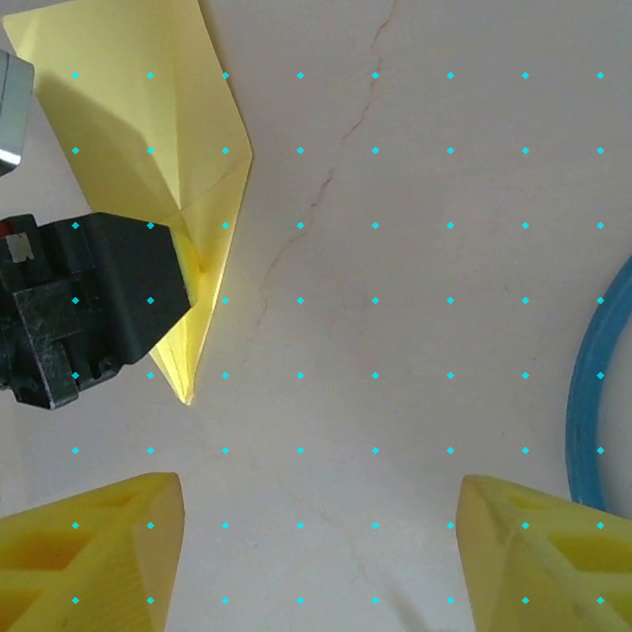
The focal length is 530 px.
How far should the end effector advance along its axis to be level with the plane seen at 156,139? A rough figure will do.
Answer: 8 in along the approach axis.
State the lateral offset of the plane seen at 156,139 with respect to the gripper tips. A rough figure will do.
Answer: 3 in to the left.
